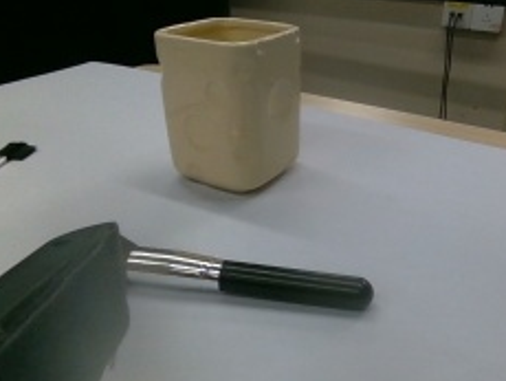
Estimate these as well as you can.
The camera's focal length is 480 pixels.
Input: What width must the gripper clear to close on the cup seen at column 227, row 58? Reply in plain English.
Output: I'd say 3.8 inches.
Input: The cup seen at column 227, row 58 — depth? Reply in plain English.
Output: It's roughly 11.8 inches from the lens.
